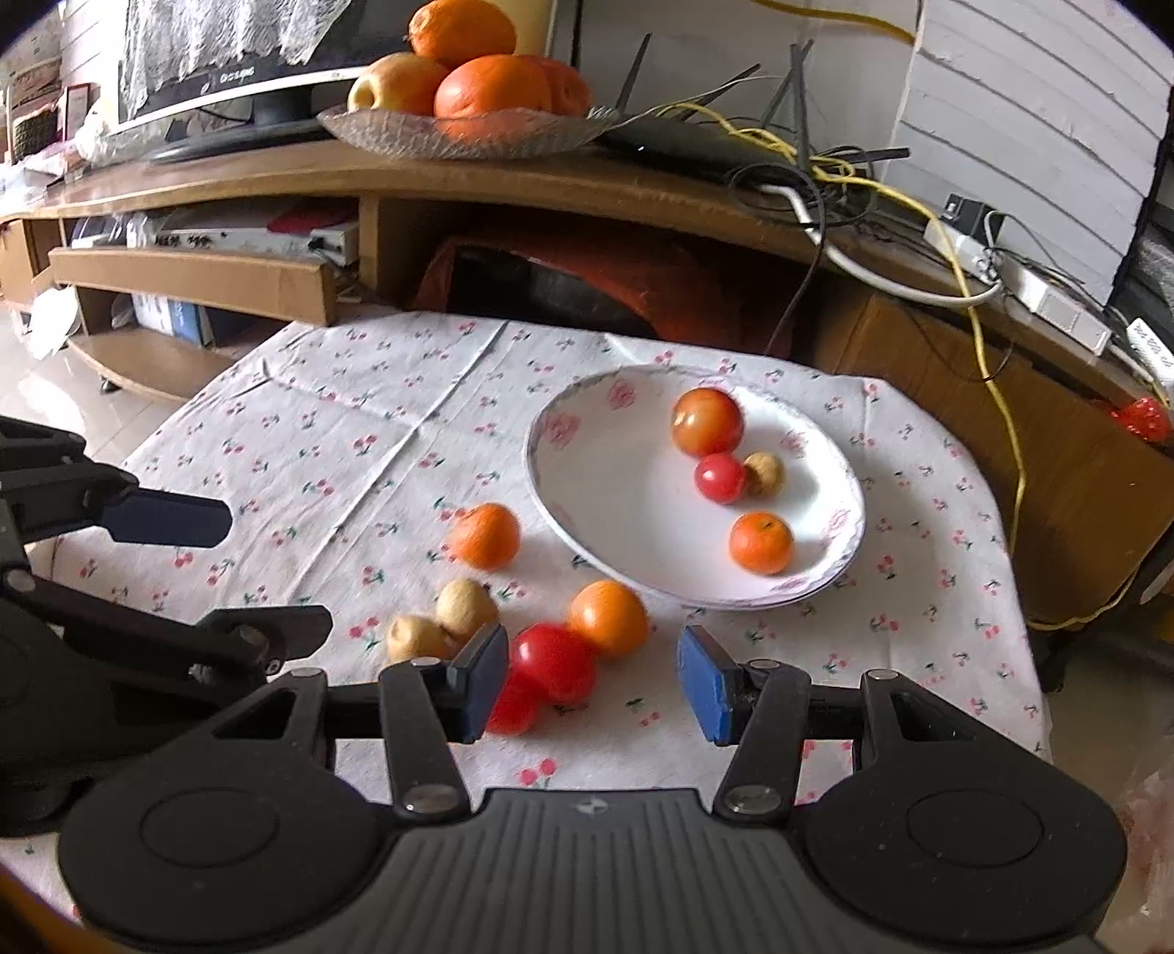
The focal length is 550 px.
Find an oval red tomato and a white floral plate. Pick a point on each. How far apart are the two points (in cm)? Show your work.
Oval red tomato: at (706, 419), depth ~ 29.8 cm
White floral plate: at (609, 478), depth ~ 30.1 cm
Difference in the image plane ~ 6.4 cm
Depth difference = 30.1 - 29.8 = 0.3 cm
Distance = sqrt(difference in the image plane**2 + depth difference**2) = sqrt(6.4**2 + 0.3**2) = 6.4 cm
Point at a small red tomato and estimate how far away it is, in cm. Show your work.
Pixel: (548, 654)
Edges: (522, 632), (590, 690)
Span in the image = sqrt((590 - 522)**2 + (690 - 632)**2) = 89 px
Physical span ~ 3.6 cm
Depth = focal length * physical span / span in the image = 550 * 3.6 / 89 = 22.2 cm
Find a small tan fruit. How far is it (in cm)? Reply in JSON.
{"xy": [467, 607], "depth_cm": 21.6}
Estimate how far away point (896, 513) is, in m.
0.315
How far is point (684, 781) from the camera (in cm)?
19.5
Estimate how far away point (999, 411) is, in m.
0.343
